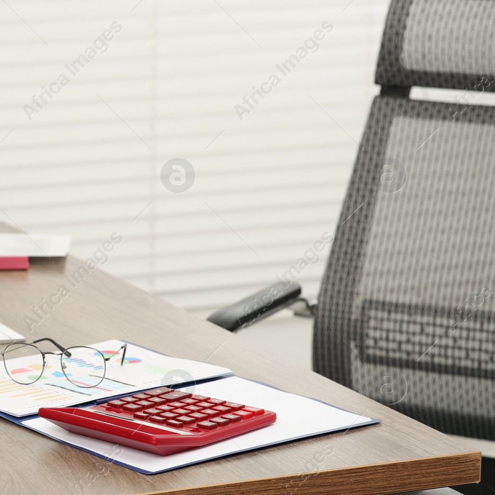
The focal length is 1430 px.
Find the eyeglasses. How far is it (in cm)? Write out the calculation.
Position in the image: (69, 359)
Opposite edges: (3, 361), (121, 364)
Size in the image = √((121 − 3)² + (364 − 361)²) = 118 px
True size ≈ 11.0 cm
Depth = focal length × true size / size in the image = 1430 × 11.0 / 118 = 133.3 cm
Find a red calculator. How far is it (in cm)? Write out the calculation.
Position in the image: (161, 419)
Opposite edges: (39, 415), (274, 419)
Size in the image = √((274 − 39)² + (419 − 415)²) = 235 px
True size ≈ 18.8 cm
Depth = focal length × true size / size in the image = 1430 × 18.8 / 235 = 114.4 cm
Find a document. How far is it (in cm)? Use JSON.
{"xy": [58, 386], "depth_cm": 127.1}
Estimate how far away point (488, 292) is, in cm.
156.9
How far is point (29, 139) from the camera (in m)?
2.301
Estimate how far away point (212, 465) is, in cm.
111.2
